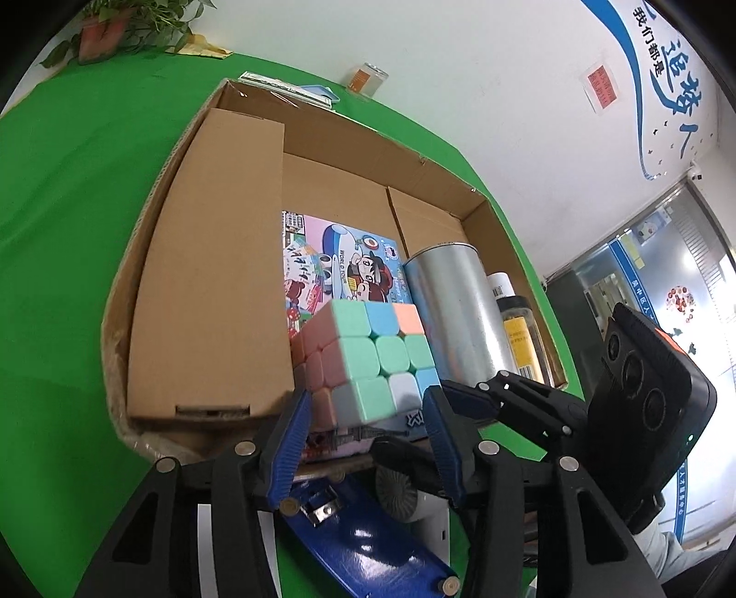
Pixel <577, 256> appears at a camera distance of 204.5 centimeters.
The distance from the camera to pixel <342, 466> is 15.1 centimeters.
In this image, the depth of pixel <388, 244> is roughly 26.8 centimeters.
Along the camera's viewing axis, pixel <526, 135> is 88.1 centimeters out.
